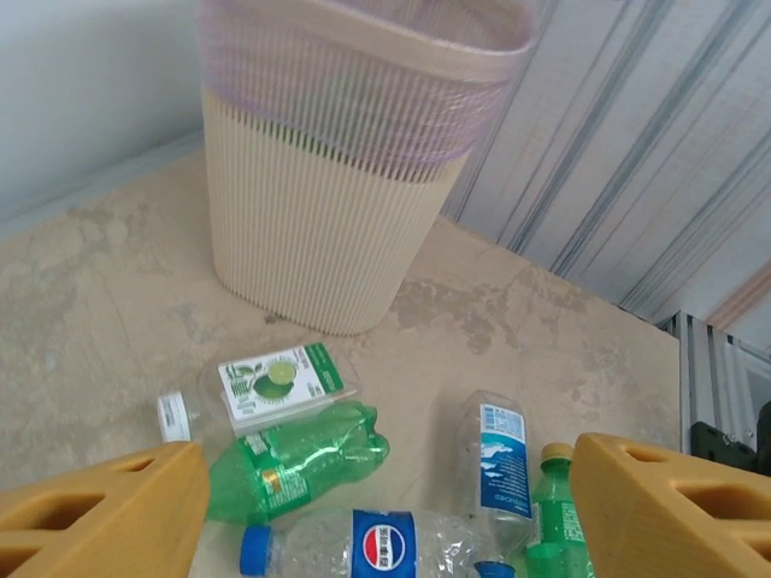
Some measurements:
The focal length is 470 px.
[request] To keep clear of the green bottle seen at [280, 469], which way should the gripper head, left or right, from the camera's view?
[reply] right
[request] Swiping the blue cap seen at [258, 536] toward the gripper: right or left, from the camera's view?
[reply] right
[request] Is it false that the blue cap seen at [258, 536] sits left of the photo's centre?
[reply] no
